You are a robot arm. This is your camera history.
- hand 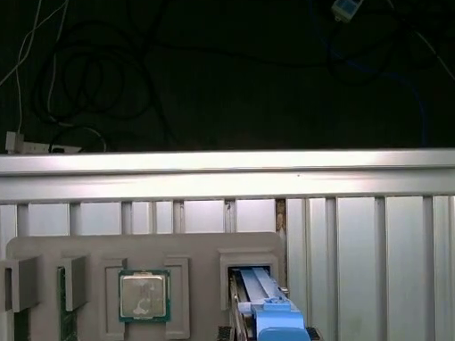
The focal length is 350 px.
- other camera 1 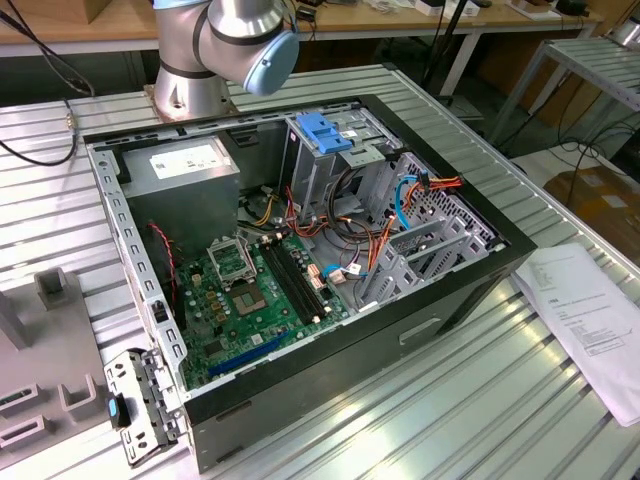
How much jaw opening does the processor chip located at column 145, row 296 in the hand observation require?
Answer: ~3.6 centimetres
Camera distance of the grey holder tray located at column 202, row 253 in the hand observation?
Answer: ~26.6 centimetres
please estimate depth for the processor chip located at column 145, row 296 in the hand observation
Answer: ~25.2 centimetres
